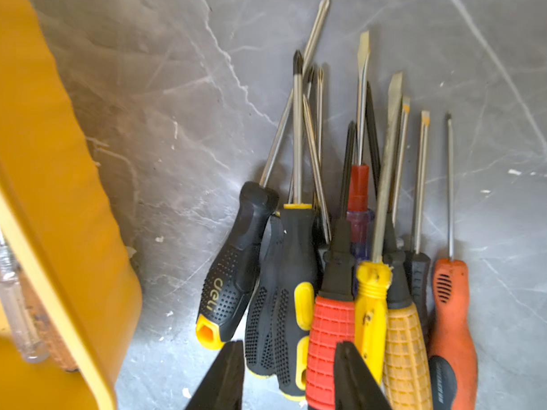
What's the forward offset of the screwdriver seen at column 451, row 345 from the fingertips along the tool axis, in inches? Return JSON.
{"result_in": 1.7}
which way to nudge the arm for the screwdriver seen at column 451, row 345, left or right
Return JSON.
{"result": "right"}
